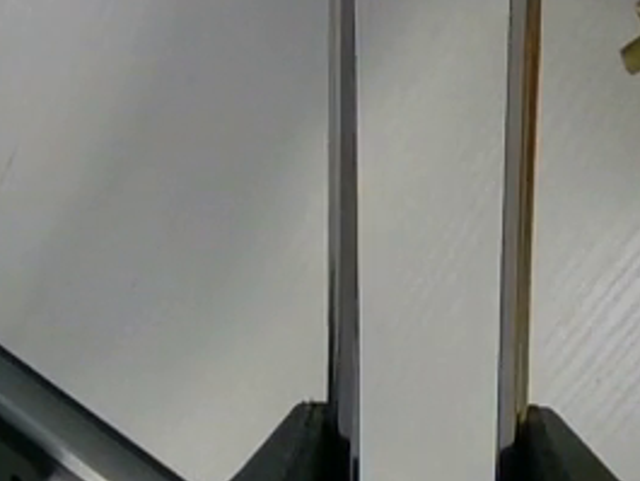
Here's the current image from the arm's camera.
Seen from the camera, the point at (474,378) lies further off than the point at (293,455) by about 226 mm.
From the viewpoint of this photo, the point at (225,279) is 370 mm away.
The distance between the lens and the point at (607,356) is 319 mm.
